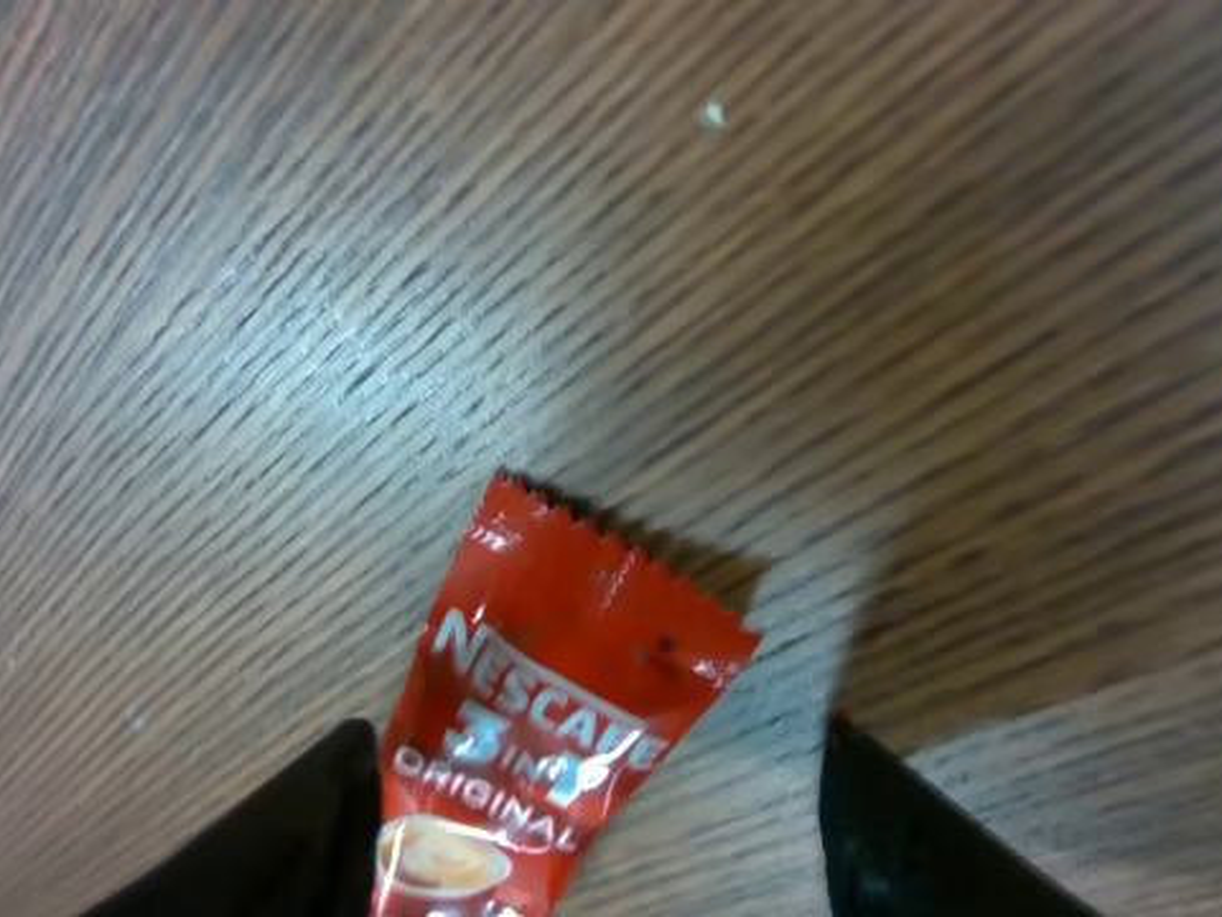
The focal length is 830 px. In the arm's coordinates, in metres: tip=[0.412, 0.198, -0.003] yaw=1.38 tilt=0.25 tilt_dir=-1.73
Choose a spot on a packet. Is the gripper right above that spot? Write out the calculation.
Packet: pixel (584, 653)
Spot straight below the gripper: (603, 747)
Error right in the image ≈ -0.002 m
Error up in the image ≈ 0.012 m
Image right, in the arm's axes = (cos(yaw), sin(yaw)) = (cos(1.38), sin(1.38)) = (0.190, 0.982)
Image up, in the arm's axes = (-sin(yaw), cos(yaw)) = (-0.982, 0.190)
Move = error right × image right + error up × image up = -0.002 × (0.190, 0.982) + 0.012 × (-0.982, 0.190) = (-0.012, 0.000) m
Target = tip + move = (0.412, 0.198) + (-0.012, 0.000) = (0.400, 0.198) m
Distance to move = √((-0.012)² + 0.000²) = 0.012 m
Lined up (within 0.02 m)? 0.012 < 0.02, so yes
